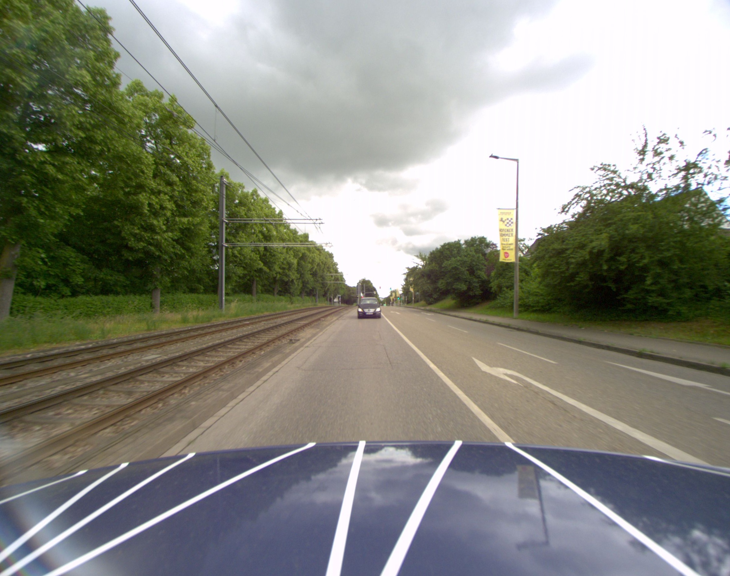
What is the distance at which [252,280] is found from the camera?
1382 inches

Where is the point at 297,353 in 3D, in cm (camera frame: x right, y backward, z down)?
(-206, -857, 199)

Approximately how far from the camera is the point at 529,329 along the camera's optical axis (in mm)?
13921

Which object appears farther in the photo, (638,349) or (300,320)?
(300,320)

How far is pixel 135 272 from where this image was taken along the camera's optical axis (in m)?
22.2

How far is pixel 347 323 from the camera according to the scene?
59.8 feet

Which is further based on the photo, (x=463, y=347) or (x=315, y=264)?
(x=315, y=264)

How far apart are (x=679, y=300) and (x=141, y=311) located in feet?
85.8

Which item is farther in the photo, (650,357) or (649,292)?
(649,292)

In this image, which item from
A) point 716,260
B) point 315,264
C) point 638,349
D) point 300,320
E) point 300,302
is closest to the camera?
point 638,349

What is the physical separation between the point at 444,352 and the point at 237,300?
25.6 metres

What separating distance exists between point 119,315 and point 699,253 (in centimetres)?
2589

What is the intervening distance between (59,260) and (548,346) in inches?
868

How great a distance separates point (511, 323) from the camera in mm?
17036

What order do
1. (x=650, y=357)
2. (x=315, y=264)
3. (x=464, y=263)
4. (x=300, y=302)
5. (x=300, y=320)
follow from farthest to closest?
(x=315, y=264) → (x=300, y=302) → (x=464, y=263) → (x=300, y=320) → (x=650, y=357)

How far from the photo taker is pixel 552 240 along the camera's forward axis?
41.5 feet

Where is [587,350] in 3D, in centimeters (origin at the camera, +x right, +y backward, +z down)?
(743, -946, 210)

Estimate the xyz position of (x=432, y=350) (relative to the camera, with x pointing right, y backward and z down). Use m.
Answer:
(2.06, -8.69, 1.94)

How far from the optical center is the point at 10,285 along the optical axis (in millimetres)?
10661

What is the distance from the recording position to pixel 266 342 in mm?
11426

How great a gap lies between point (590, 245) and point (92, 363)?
1647cm

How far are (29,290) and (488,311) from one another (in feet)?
98.0

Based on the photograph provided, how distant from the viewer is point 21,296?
1283cm
